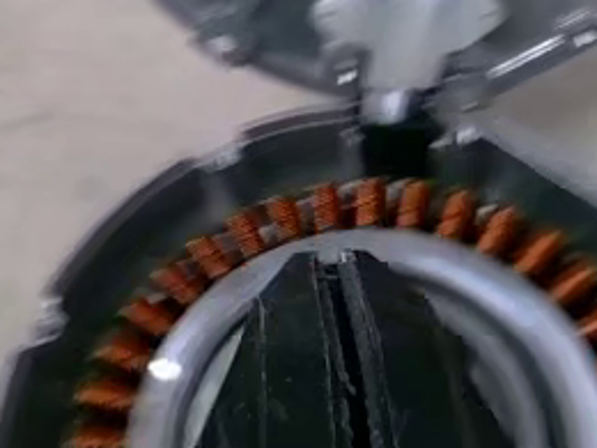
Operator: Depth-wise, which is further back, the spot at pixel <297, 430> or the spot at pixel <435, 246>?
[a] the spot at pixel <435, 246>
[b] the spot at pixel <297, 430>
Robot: [a] the spot at pixel <435, 246>
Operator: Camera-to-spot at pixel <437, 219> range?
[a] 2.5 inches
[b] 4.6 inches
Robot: [b] 4.6 inches
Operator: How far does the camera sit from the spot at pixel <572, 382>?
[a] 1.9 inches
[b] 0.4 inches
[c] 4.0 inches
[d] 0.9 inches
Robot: [c] 4.0 inches
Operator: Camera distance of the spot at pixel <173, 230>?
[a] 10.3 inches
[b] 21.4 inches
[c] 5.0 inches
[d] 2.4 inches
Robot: [c] 5.0 inches
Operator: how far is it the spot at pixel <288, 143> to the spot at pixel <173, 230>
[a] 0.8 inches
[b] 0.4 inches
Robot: [a] 0.8 inches
